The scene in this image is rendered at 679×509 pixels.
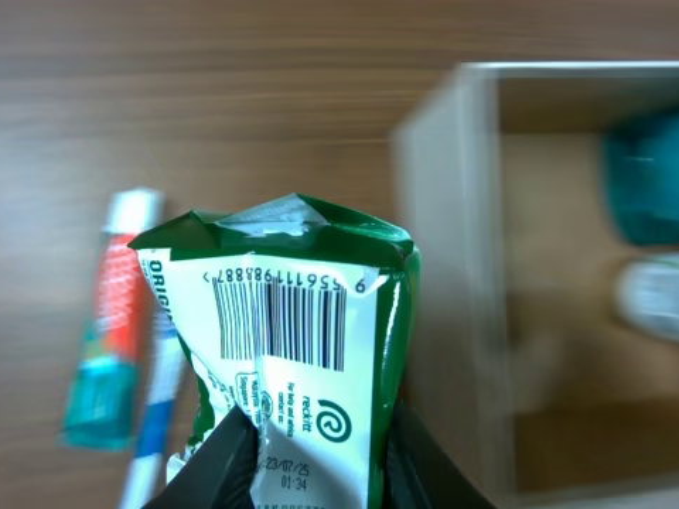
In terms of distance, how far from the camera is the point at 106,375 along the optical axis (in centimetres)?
24.4

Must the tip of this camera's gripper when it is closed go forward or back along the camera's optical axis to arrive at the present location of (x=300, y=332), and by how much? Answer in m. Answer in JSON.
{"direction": "back", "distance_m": 0.021}

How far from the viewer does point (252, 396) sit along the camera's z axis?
0.080 metres

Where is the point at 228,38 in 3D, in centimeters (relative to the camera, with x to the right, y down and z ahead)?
(-6.7, -13.0, 27.3)

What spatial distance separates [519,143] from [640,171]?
2.74 inches

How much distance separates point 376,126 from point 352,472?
0.787 ft

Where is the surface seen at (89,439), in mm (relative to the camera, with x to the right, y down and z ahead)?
(-139, 103, 249)

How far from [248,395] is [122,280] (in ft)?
0.620

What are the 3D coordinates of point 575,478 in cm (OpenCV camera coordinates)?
(10.7, 10.2, 21.0)

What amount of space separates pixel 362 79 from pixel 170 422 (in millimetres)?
235

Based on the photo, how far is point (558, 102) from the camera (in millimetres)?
237

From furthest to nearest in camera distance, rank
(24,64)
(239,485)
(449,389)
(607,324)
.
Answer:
(607,324) > (24,64) > (449,389) > (239,485)

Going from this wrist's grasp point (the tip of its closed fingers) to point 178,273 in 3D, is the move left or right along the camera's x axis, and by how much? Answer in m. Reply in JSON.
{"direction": "left", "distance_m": 0.025}

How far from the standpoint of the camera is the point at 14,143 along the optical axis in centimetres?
25.4

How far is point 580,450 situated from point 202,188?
0.251 meters

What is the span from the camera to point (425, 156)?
0.244 meters

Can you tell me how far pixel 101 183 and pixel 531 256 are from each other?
26.7 centimetres

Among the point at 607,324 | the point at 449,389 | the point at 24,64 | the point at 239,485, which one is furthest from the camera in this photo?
the point at 607,324

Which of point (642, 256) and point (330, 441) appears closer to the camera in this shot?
point (330, 441)

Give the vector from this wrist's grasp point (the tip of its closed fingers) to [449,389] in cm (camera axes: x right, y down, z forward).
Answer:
(5.7, 3.2, 13.0)

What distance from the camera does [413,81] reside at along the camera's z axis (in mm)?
290

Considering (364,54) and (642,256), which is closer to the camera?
(364,54)

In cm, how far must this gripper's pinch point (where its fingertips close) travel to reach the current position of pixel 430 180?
16.5

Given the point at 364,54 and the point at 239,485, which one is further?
the point at 364,54

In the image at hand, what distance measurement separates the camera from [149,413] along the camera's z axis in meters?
0.253

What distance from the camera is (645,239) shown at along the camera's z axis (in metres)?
0.292

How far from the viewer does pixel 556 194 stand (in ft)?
0.991
